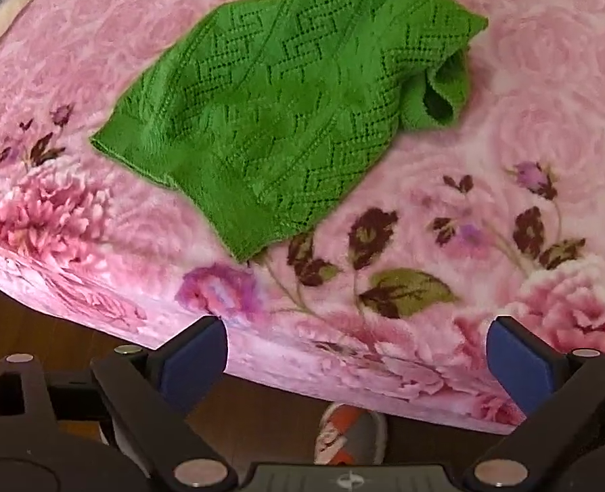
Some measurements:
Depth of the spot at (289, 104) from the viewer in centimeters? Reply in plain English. Close to 52.1 cm.
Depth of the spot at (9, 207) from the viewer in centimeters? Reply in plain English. 60.5 cm or so.
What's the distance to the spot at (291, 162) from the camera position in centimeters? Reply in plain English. It's roughly 48.9 cm from the lens.
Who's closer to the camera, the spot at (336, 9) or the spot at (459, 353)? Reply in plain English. The spot at (459, 353) is nearer.
